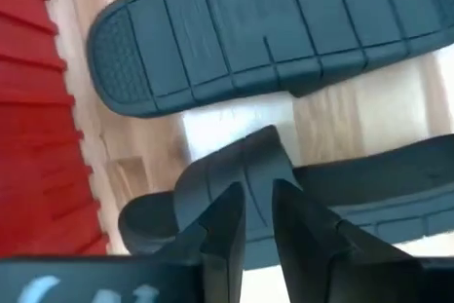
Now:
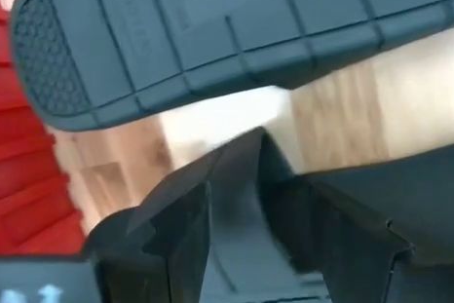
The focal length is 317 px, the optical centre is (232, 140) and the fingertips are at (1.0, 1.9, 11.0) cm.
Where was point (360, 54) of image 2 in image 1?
[352, 71]
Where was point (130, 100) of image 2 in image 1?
[186, 93]
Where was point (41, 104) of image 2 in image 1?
[108, 93]
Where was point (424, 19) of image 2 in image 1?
[392, 51]
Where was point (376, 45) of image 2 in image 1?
[363, 65]
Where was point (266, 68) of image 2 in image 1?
[290, 75]
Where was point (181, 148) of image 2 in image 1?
[199, 145]
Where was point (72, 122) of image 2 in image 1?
[135, 108]
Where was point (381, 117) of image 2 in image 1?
[360, 125]
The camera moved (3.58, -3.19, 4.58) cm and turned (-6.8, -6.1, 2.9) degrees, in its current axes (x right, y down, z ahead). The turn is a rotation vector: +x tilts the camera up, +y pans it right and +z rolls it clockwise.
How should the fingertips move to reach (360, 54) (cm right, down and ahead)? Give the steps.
Same point in image 1: (352, 71)
Lens distortion: small
With the camera's turn undone = (352, 71) rotated by (6.8, 6.1, -2.9) degrees = (393, 18)
Disparity in y = 18 - 54 = -36 px
Pixels from centre = 18 - 140 = -122 px
Depth = (focal length * move down - pixels from centre * move ahead) / disparity = (317 * (-3.19) - (-122) * 4.58) / (-36) = (-1011.23 - (-558.76)) / (-36) = -452.47 / (-36) = 12.6 cm
Right of the camera = (x - centre x) * depth / focal length = (360 - 232) * 12.6 / 317 = 5.1 cm
Down from the camera = (y - centre y) * depth / focal length = (54 - 140) * 12.6 / 317 = -3.4 cm
Offset = (right, down, depth) - fingertips = (5.1, -3.4, 12.6) - (1.0, 1.9, 11.0) = (4.1, -5.3, 1.6) cm
Would the fingertips close on that exact spot? no
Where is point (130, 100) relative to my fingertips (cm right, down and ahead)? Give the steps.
Same point in image 1: (186, 93)
Lens distortion: small
With the camera's turn undone = (186, 93) rotated by (6.8, 6.1, -2.9) degrees = (216, 56)
Disparity in x = 216 - 130 = 86 px
Pixels from centre = 216 - 232 = -16 px
Depth = (focal length * move right - pixels from centre * move ahead) / disparity = (317 * 3.58 - (-16) * 4.58) / 86 = (1134.86 - (-73.28)) / 86 = 1208.14 / 86 = 14.0 cm
Right of the camera = (x - centre x) * depth / focal length = (130 - 232) * 14.0 / 317 = -4.5 cm
Down from the camera = (y - centre y) * depth / focal length = (100 - 140) * 14.0 / 317 = -1.8 cm
Offset = (right, down, depth) - fingertips = (-4.5, -1.8, 14.0) - (1.0, 1.9, 11.0) = (-5.5, -3.7, 3.0) cm
Would the fingertips close on that exact spot? no
